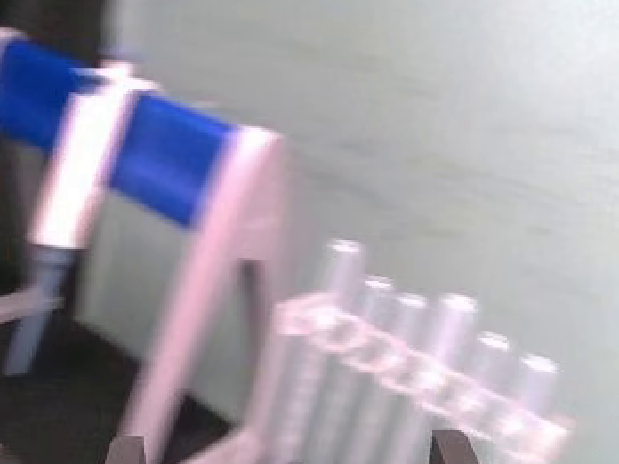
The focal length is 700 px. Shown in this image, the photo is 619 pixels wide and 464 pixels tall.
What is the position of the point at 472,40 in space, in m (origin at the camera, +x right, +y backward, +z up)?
(0.163, -0.727, 0.194)

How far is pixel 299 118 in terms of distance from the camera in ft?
2.784

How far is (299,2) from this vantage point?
0.825 metres

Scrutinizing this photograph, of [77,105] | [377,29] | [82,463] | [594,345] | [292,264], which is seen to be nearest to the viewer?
[77,105]

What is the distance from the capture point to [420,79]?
762 millimetres

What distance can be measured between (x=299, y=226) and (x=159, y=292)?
26.0 cm

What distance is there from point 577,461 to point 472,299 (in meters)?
0.194

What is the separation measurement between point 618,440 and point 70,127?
0.606 metres

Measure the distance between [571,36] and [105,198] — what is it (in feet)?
2.152

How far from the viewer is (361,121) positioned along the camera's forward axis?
0.807 meters

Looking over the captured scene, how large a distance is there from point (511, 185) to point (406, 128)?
128mm

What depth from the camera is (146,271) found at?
100.8cm

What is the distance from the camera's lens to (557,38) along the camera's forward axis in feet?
2.247

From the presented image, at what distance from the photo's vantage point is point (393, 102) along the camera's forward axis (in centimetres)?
78.3

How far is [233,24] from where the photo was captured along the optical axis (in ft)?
2.878

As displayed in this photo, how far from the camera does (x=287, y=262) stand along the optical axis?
896mm

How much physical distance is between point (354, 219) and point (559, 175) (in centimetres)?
23.3

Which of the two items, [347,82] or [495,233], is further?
[347,82]

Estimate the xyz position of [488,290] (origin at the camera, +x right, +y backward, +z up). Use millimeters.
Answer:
(188, -769, -63)

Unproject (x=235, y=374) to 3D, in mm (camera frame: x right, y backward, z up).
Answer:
(-104, -973, -199)

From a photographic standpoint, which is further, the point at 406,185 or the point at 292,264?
the point at 292,264

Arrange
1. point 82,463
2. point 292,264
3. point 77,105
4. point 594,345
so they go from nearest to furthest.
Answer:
point 77,105 < point 82,463 < point 594,345 < point 292,264
